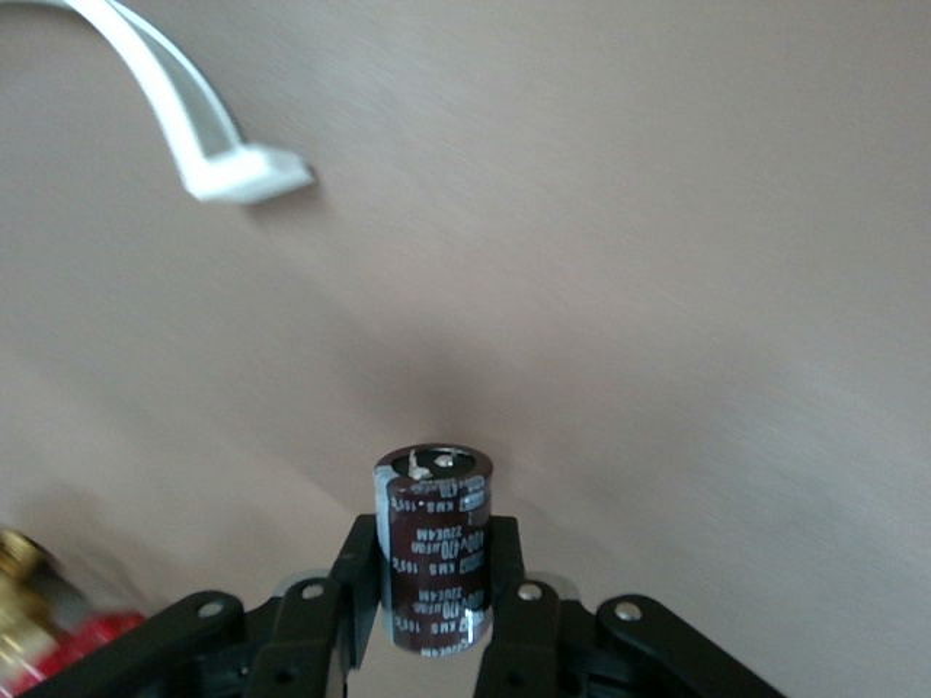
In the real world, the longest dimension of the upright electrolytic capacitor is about 52 millimetres.
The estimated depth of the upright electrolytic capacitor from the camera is 131 millimetres.
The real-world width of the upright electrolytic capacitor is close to 27 millimetres.
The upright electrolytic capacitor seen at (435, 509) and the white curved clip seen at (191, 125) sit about 120 millimetres from each other.
